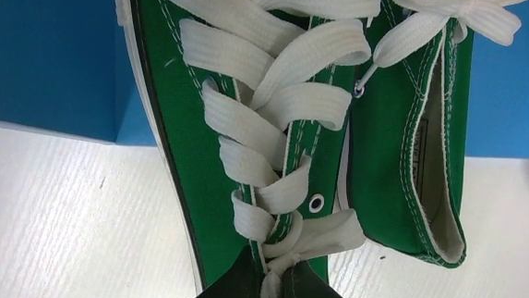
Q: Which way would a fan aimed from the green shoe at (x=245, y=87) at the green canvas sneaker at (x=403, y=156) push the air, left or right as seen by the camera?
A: Right.
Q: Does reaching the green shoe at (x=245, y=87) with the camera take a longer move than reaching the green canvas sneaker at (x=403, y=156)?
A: No.
